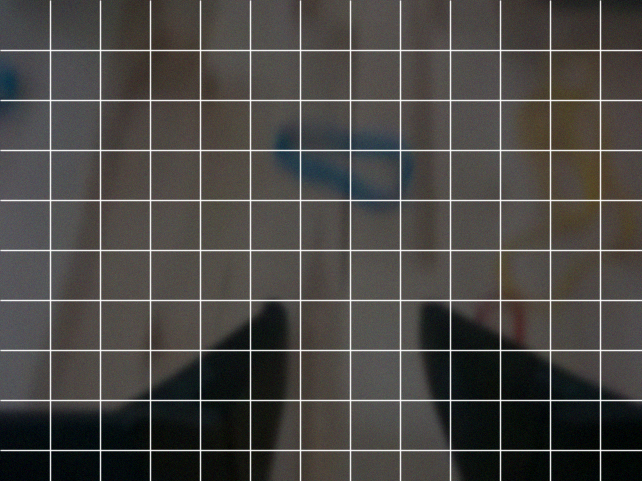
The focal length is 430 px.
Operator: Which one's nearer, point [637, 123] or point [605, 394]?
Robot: Point [605, 394].
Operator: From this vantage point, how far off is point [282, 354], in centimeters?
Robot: 9.3 centimeters.
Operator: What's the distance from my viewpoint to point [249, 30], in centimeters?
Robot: 26.2 centimeters.
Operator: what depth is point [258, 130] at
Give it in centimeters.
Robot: 23.5 centimeters.
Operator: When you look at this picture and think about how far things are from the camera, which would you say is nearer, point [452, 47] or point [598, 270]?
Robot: Point [598, 270].
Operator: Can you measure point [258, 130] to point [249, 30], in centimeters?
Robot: 7.4 centimeters.
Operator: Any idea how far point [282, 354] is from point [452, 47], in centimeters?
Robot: 23.8 centimeters.
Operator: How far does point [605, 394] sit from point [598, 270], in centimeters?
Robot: 17.7 centimeters.
